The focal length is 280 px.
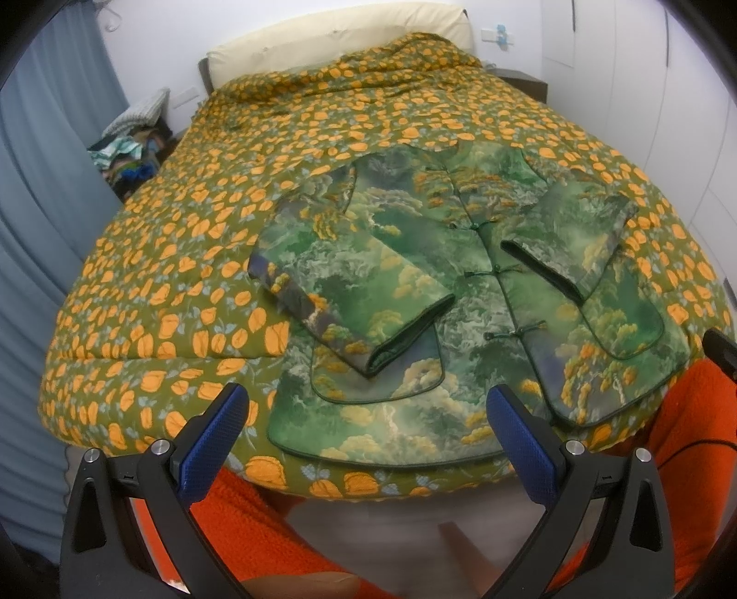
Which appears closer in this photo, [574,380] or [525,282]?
[574,380]

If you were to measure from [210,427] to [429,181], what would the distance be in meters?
0.517

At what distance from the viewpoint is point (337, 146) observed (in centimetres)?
63.2

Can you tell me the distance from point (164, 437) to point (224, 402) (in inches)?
11.12

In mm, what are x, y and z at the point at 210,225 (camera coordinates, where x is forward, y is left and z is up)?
(528, 332, 180)

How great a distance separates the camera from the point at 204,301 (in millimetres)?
408

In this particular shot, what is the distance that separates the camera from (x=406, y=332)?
284 mm

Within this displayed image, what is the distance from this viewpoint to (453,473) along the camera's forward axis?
0.731ft

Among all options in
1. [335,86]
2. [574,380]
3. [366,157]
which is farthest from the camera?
[335,86]

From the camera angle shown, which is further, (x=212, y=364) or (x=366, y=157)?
(x=366, y=157)

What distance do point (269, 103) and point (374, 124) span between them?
2.202ft

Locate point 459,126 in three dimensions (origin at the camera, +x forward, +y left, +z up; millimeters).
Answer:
(633, -254, 499)

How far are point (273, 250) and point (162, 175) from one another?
2.958 ft

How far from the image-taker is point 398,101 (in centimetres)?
80.2

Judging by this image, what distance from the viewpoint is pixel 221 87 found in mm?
987

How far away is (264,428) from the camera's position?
0.899 ft

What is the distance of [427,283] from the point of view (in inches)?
12.57

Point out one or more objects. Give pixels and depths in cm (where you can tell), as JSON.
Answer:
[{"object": "grey curtain", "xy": [28, 231]}, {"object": "green jacket", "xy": [461, 286], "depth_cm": 33.5}]
